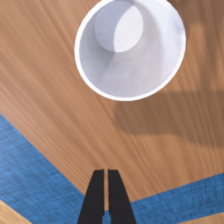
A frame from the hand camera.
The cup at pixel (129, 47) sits 224 mm from the camera.
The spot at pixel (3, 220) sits 1794 mm from the camera.
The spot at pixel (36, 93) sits 251 mm from the camera.
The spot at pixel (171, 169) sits 360 mm from the camera.
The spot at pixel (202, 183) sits 390 mm from the camera.
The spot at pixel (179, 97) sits 272 mm from the camera.
